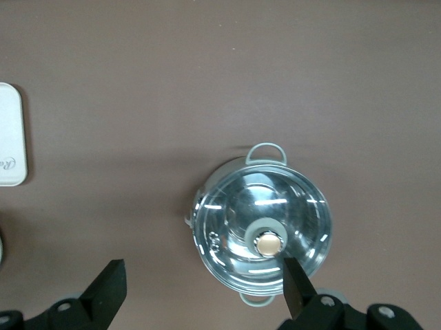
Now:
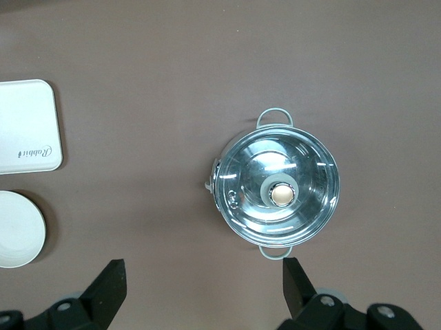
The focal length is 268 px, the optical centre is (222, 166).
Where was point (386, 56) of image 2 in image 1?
[390, 90]
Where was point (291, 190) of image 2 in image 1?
[279, 238]
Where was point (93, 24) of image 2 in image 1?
[71, 26]
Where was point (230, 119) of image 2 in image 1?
[218, 145]
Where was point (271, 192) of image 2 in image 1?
[256, 239]
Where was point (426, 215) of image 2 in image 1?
[417, 260]
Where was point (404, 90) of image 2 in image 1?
[406, 128]
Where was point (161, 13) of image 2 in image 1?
[150, 21]
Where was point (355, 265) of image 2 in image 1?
hidden
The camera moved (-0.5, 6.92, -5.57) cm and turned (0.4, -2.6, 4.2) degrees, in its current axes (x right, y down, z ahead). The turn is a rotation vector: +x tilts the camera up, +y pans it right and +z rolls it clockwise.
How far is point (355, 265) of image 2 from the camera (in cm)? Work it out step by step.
Match in image 1: hidden, so can't triangulate
Depth ≈ 66.8 cm
